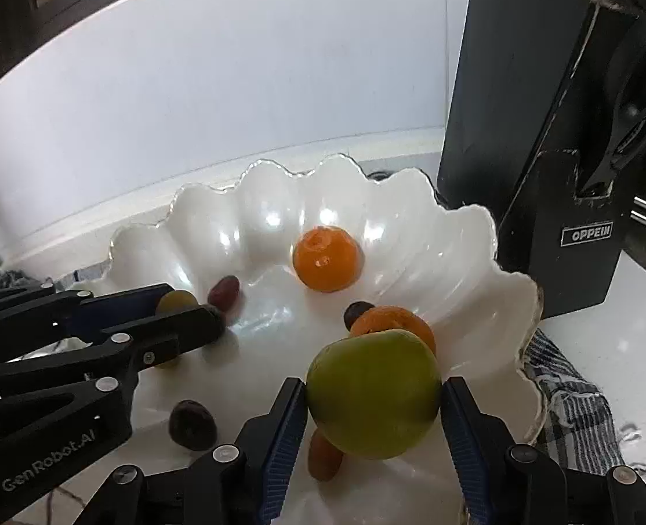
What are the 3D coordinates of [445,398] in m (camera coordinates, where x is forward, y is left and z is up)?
(0.104, -0.039, -0.043)

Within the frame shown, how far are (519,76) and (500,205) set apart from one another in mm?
77

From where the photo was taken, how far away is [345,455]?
16.0 centimetres

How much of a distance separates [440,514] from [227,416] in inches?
5.36

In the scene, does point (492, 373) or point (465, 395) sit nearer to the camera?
point (465, 395)

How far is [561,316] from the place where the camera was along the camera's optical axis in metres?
0.204

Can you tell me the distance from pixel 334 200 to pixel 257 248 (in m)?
0.070

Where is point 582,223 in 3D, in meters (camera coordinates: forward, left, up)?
(0.163, -0.145, 0.025)

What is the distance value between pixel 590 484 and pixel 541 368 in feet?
0.445

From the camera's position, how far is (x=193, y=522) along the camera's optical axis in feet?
0.177

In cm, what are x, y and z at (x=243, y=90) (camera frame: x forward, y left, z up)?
(27.9, 7.3, 14.8)

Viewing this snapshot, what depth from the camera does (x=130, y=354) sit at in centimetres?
10.4

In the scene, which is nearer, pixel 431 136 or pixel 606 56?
pixel 606 56

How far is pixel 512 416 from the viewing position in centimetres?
11.0

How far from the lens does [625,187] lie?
149 millimetres

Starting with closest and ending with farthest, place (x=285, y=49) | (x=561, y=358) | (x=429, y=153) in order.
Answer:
(x=561, y=358) → (x=285, y=49) → (x=429, y=153)

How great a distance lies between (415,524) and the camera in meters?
0.099

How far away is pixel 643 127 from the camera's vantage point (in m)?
0.109

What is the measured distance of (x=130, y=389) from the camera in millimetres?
96

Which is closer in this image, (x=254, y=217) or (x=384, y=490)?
(x=384, y=490)

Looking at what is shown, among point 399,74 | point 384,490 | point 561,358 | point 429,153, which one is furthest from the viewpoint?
point 429,153

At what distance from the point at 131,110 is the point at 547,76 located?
1.047ft

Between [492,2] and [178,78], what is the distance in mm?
247
